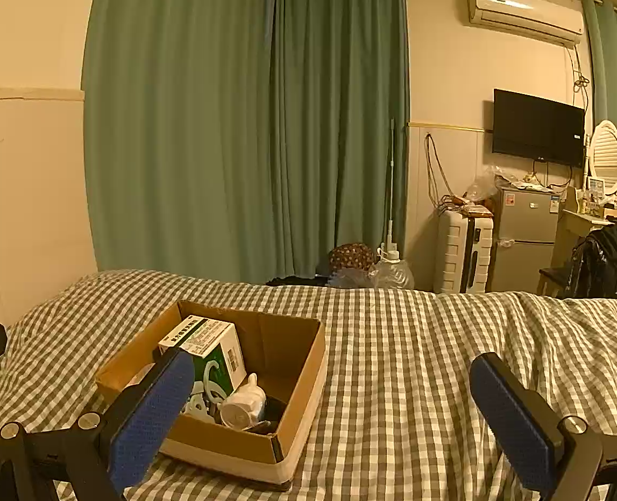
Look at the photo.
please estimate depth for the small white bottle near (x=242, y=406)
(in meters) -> approx. 0.316 meters
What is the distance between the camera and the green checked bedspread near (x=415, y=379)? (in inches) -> approx. 16.1 inches
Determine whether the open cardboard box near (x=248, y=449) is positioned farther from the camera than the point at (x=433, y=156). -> no
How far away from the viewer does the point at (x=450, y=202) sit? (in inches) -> approx. 76.4 inches
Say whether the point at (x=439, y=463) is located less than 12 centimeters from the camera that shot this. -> no
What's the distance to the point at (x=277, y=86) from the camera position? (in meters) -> approx. 2.116 meters
